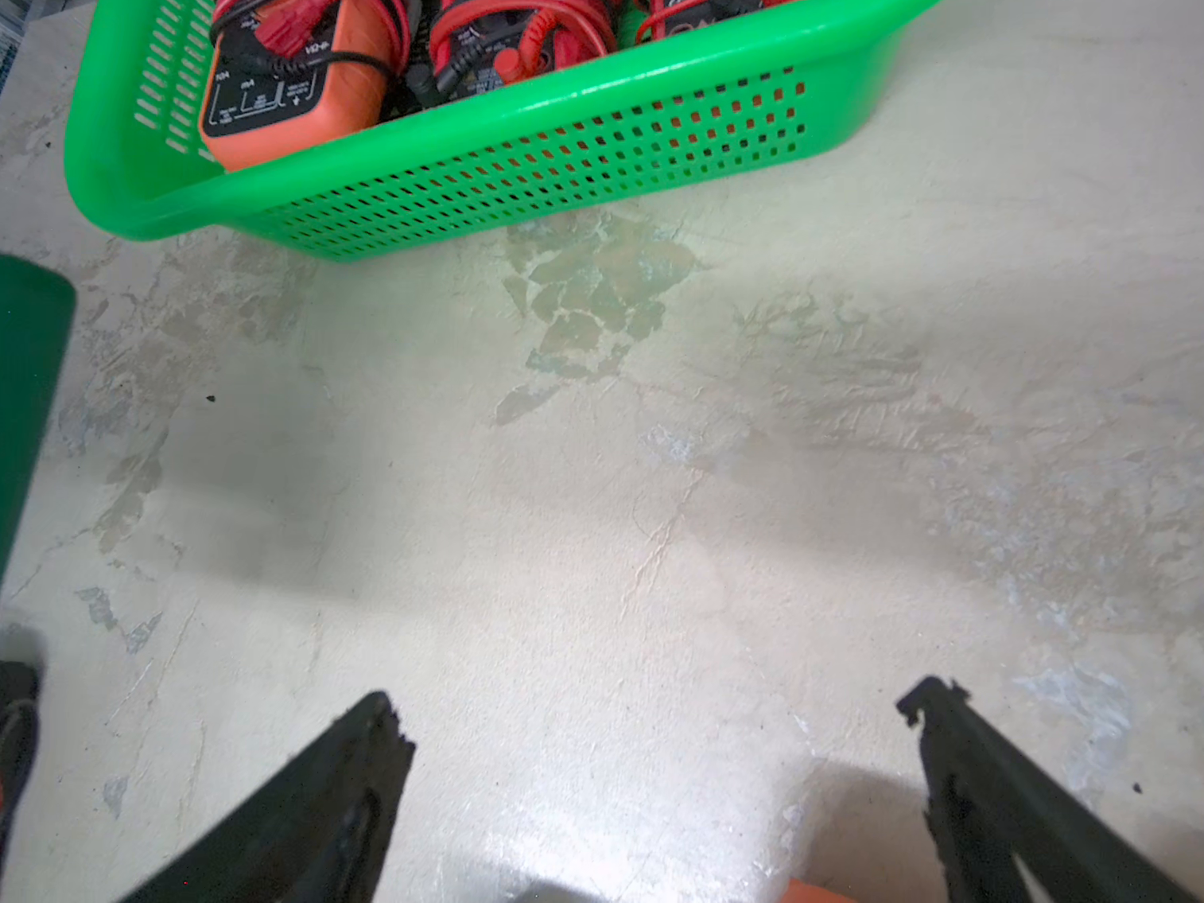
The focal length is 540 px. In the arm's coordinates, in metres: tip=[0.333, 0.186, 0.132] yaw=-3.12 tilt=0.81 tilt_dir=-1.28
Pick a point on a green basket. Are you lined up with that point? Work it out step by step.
Green basket: pixel (743, 95)
Going straight down, the gripper lands at: (743, 664)
Gap right in the image: about 0.016 m
Gap up in the image: about 0.179 m
Image right, in the arm's axes = (cos(yaw), sin(yaw)) = (cos(-3.12), sin(-3.12)) = (-1.000, -0.022)
Image up, in the arm's axes = (-sin(yaw), cos(yaw)) = (0.022, -1.000)
Move = gap right * image right + gap up * image up = 0.016 * (-1.000, -0.022) + 0.179 * (0.022, -1.000) = (-0.012, -0.179) m
New position = tip + move = (0.333, 0.186) + (-0.012, -0.179) = (0.321, 0.007) m
Distance to move = sqrt((-0.012)^2 + (-0.179)^2) = 0.179 m
Lined up (within 0.02 m)? 0.179 >= 0.02, so no
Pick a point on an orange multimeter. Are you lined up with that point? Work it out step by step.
Orange multimeter: pixel (313, 25)
Going straight down, the gripper lands at: (743, 664)
Gap right in the image: about -0.167 m
Gap up in the image: about 0.245 m
Image right, in the arm's axes = (cos(yaw), sin(yaw)) = (cos(-3.12), sin(-3.12)) = (-1.000, -0.022)
Image up, in the arm's axes = (-sin(yaw), cos(yaw)) = (0.022, -1.000)
Move = gap right * image right + gap up * image up = -0.167 * (-1.000, -0.022) + 0.245 * (0.022, -1.000) = (0.172, -0.241) m
New position = tip + move = (0.333, 0.186) + (0.172, -0.241) = (0.505, -0.055) m
Distance to move = sqrt(0.172^2 + (-0.241)^2) = 0.296 m
Lined up (within 0.02 m)? 0.296 >= 0.02, so no
